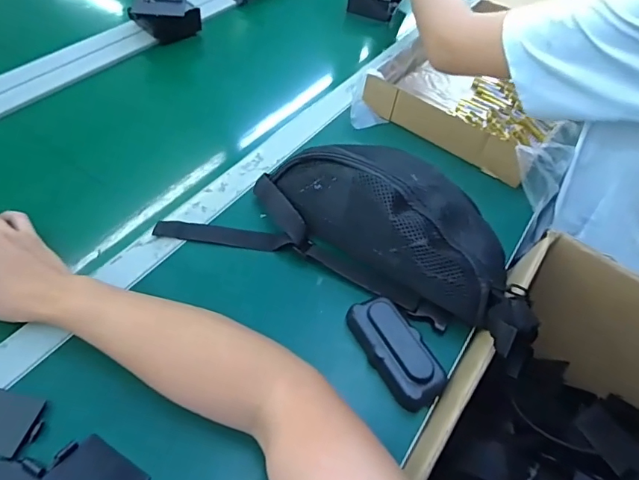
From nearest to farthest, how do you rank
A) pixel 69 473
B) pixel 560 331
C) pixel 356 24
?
pixel 69 473, pixel 560 331, pixel 356 24

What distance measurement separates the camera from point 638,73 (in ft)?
1.64

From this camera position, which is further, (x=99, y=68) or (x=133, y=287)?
(x=99, y=68)

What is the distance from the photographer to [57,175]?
72.0cm

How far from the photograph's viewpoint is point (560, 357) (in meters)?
0.61

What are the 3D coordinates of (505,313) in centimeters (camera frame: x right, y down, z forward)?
(16.8, 6.6, 43.1)

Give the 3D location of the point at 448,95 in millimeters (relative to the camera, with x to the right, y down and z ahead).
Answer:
(203, -230, 741)

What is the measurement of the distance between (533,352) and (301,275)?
35.7 cm

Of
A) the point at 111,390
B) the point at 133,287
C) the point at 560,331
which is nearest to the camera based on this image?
the point at 111,390

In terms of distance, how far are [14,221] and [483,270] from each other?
0.46 metres

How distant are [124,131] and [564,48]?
0.67 m

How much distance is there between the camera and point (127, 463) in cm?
36.3

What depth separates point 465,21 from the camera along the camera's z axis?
0.64 meters

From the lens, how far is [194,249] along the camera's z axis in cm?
50.3

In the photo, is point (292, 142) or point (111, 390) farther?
point (292, 142)

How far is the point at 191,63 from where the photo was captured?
2.725ft

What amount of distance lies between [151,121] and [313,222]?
0.45m

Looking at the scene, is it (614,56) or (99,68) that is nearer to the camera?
(614,56)

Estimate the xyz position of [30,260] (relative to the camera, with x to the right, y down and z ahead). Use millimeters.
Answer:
(-256, 18, 409)

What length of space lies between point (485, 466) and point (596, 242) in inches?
13.23

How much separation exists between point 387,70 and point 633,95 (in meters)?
0.31

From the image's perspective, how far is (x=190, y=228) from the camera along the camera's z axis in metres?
0.51

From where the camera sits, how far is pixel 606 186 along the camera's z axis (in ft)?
2.02
